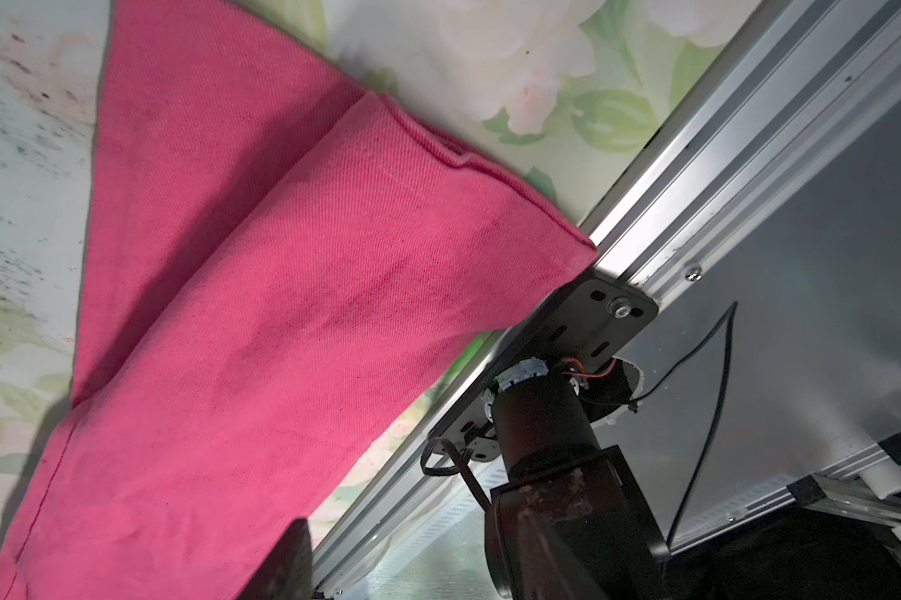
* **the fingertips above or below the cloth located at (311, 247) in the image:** below
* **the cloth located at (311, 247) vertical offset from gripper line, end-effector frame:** 2.0 cm up
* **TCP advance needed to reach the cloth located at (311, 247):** 12.7 cm
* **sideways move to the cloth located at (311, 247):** 4.7 cm left
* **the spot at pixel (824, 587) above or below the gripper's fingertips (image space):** below
